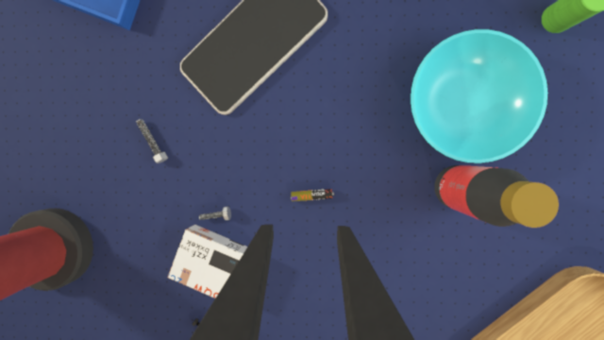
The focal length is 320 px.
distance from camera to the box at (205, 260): 33 cm
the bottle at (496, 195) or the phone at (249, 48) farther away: the phone
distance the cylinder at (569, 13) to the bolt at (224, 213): 38 cm
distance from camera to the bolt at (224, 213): 34 cm
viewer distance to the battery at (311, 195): 34 cm
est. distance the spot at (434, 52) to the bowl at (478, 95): 7 cm
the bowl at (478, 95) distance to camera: 33 cm
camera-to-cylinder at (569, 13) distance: 29 cm
